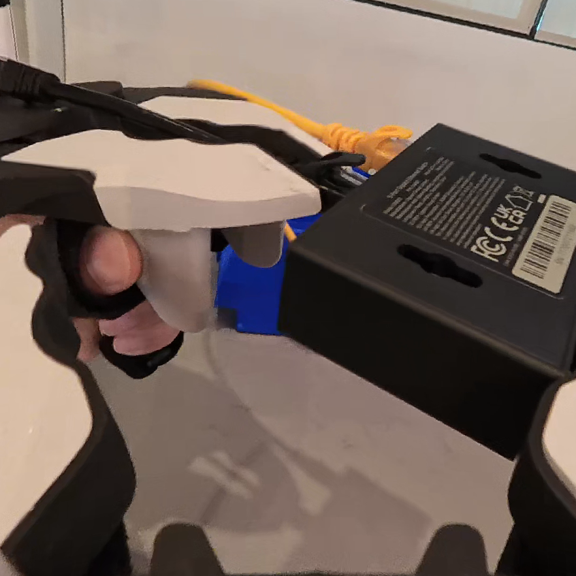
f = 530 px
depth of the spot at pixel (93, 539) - 7.5 centimetres
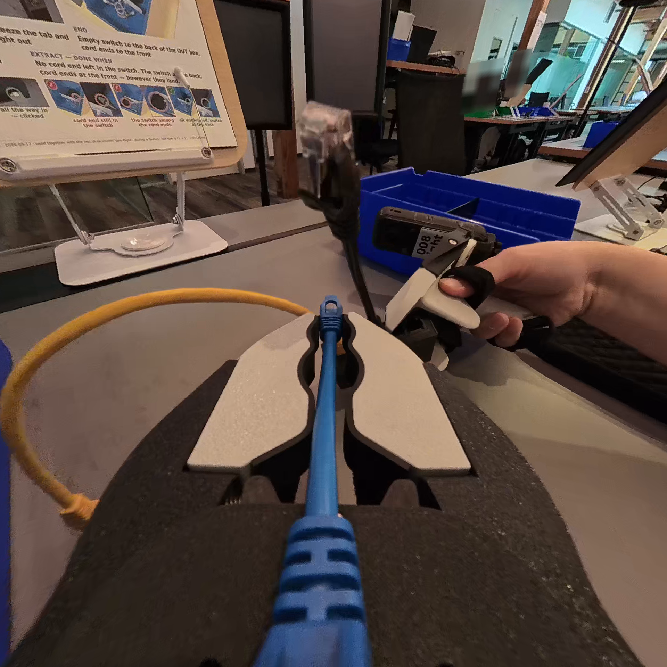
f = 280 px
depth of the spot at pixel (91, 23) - 28.9 centimetres
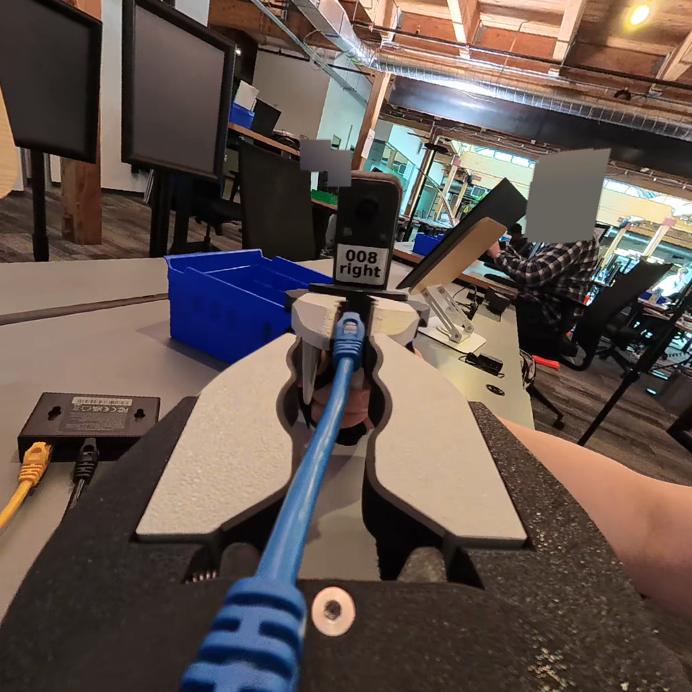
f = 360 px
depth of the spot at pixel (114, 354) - 38.5 centimetres
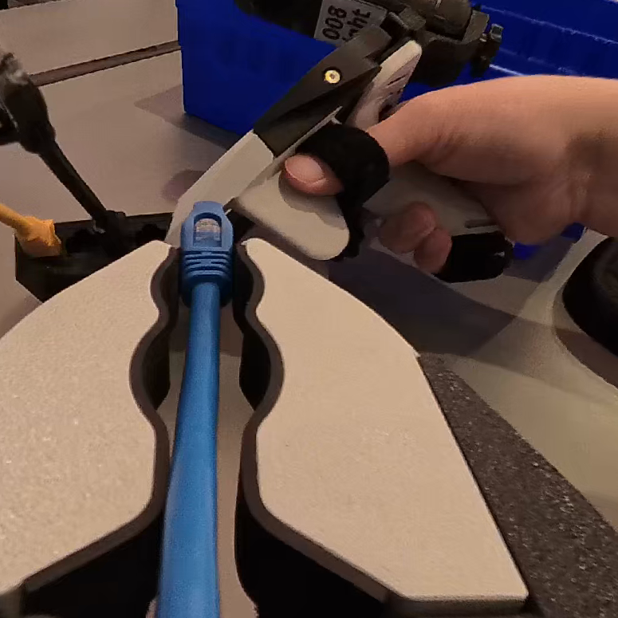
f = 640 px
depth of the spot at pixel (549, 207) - 27.4 centimetres
